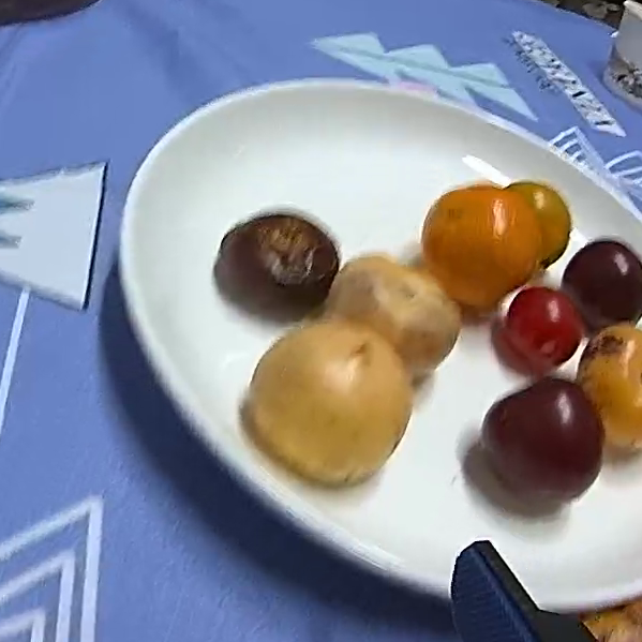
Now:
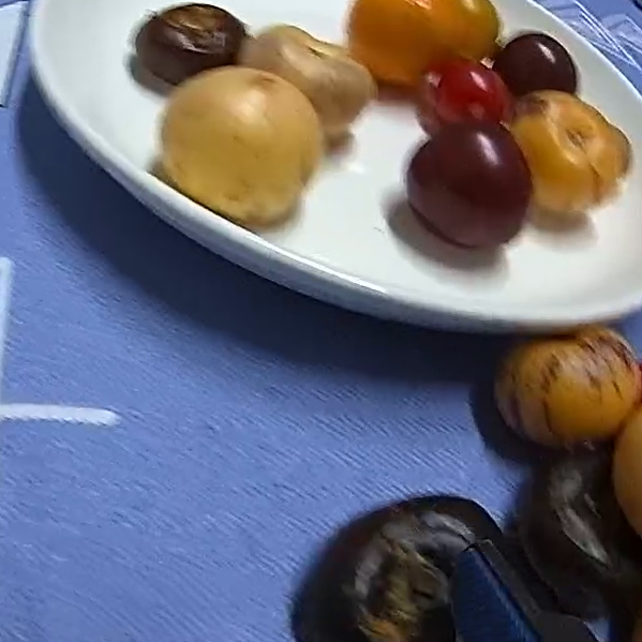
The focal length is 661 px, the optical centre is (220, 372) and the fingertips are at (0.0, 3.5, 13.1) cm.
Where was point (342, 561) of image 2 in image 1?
out of view
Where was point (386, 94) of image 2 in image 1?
[465, 320]
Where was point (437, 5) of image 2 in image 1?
[516, 220]
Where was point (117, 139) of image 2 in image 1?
[206, 385]
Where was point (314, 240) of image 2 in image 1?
[394, 501]
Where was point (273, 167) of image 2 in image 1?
[365, 444]
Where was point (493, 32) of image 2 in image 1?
[566, 234]
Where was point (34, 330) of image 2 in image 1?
[125, 581]
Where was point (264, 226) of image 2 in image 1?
[351, 488]
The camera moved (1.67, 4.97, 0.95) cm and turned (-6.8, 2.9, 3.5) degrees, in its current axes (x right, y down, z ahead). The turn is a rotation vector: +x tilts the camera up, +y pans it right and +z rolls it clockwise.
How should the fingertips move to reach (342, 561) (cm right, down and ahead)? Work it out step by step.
Same point in image 1: out of view, so can't triangulate
Depth by eye ≈ 12.9 cm
Right of the camera ≈ 2.5 cm
Down from the camera ≈ 3.8 cm
Offset = (right, down, depth) - fingertips = (2.5, 3.8, 12.9) - (0.0, 3.5, 13.1) = (2.5, 0.3, -0.2) cm
Between the fingers? maybe
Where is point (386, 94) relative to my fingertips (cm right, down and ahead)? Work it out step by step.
Same point in image 1: (465, 320)
Lens distortion: too large to triangulate
Depth by eye ≈ 24.0 cm
Right of the camera ≈ 6.6 cm
Down from the camera ≈ -11.0 cm
Offset = (right, down, depth) - fingertips = (6.6, -11.0, 24.0) - (0.0, 3.5, 13.1) = (6.6, -14.5, 10.9) cm
Between the fingers? no
